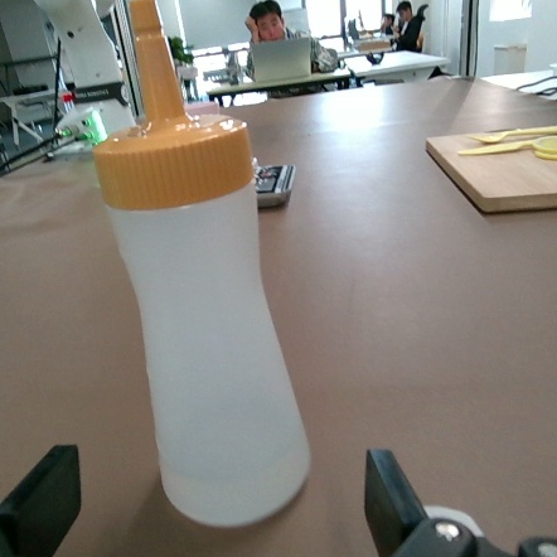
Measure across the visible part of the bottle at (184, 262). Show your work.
Real span ≈ 4.8 cm
Endpoints: (128, 273), (258, 248)
Apparent span = √((258 − 128)² + (273 − 248)²) = 132 px
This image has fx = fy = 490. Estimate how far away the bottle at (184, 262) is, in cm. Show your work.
Distance from the camera = focal length × real span / apparent span = 490 × 4.8 / 132 = 17.8 cm
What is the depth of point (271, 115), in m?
1.380
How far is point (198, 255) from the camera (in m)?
0.160
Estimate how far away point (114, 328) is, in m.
0.373
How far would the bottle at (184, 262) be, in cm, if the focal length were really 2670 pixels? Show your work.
Distance from the camera = focal length × real span / apparent span = 2670 × 4.8 / 132 = 97.1 cm
